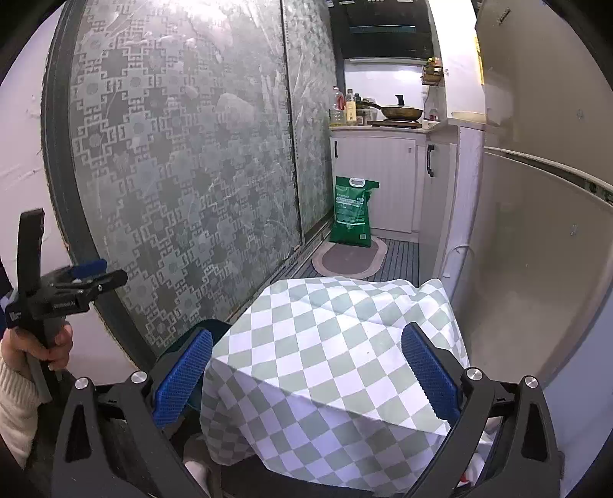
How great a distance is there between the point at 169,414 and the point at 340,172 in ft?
4.949

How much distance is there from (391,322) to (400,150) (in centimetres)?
121.4

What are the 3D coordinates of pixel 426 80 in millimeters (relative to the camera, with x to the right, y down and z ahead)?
(842, -1242, 1123)

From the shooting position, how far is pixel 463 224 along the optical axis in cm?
48.3

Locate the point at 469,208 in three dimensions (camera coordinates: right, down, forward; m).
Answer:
(0.395, -0.119, 0.458)

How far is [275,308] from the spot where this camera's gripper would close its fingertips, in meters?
0.219

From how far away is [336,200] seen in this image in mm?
1437

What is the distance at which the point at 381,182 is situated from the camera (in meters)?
1.342

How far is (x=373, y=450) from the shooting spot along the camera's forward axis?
0.576ft

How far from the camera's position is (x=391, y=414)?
0.174 m

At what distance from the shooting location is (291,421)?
208 mm

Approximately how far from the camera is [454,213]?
483 millimetres

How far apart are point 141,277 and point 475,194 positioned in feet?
2.633

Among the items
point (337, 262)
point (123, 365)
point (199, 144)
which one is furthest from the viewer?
point (337, 262)

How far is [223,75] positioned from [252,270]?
69.9 centimetres

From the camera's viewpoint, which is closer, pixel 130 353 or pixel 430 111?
pixel 130 353

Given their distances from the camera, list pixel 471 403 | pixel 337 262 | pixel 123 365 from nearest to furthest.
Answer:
pixel 471 403 < pixel 123 365 < pixel 337 262

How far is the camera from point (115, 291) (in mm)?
383

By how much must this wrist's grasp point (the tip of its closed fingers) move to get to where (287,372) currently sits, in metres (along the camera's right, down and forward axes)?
(-0.021, 0.090, 0.109)

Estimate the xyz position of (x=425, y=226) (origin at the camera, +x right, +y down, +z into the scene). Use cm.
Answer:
(56.8, -15.0, 101.4)

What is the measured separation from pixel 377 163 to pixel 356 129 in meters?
0.245

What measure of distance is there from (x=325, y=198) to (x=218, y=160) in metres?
1.039

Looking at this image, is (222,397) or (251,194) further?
(251,194)

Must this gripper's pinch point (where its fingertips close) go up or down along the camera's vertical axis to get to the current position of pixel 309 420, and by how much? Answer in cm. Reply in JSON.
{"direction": "down", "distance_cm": 12.9}

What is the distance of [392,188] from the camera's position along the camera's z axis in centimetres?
133.6

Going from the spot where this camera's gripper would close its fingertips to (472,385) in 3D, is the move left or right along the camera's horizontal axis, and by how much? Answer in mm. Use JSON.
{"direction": "right", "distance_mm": 55}

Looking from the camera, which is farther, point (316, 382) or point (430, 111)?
point (430, 111)
